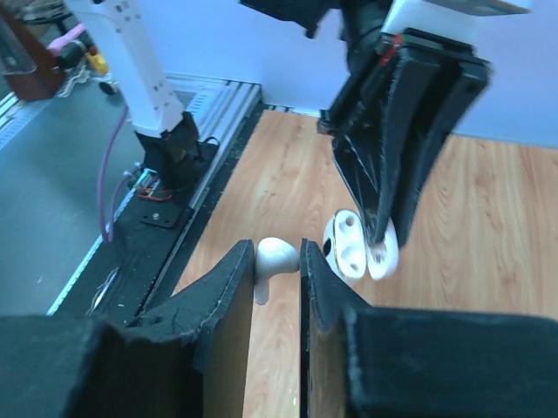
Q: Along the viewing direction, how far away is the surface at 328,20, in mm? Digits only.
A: 685
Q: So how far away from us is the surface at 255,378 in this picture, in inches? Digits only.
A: 19
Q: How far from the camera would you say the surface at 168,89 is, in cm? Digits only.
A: 53
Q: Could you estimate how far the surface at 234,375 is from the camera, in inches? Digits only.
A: 4
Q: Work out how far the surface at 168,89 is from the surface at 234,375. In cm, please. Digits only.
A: 50
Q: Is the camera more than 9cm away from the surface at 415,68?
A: yes
